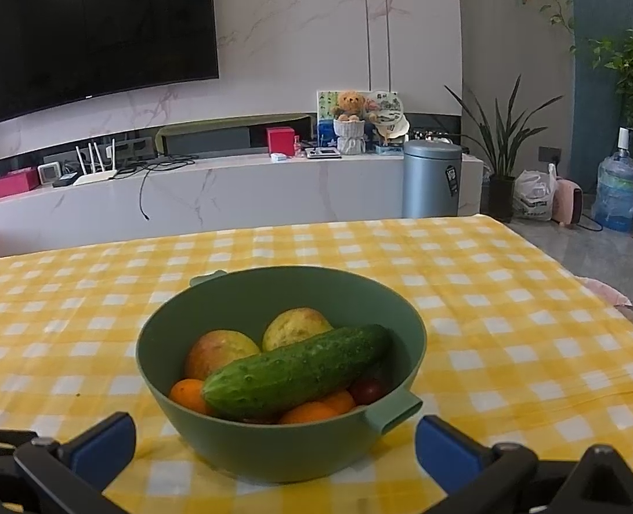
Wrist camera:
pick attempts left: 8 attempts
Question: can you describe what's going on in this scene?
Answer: a bowl of produce sits on a table with a patterned cloth, and gripper jaws show at the bottom corners. behind it is a living room with a wall-mounted tv, a long marble-look cabinet and some plants.

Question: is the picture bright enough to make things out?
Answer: yes, the room is lit well enough to see things clearly, though the image looks a little soft.

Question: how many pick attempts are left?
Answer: there are 8 attempts left.

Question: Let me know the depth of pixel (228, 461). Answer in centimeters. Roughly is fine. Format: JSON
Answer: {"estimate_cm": 23}

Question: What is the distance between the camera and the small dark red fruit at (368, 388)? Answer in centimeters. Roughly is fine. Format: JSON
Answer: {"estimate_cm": 30}

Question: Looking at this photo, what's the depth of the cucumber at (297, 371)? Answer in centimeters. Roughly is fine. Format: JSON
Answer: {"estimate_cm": 25}

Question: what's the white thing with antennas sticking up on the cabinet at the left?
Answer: it looks like a wifi router.

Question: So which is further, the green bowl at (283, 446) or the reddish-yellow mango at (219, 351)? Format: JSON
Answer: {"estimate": "reddish-yellow mango"}

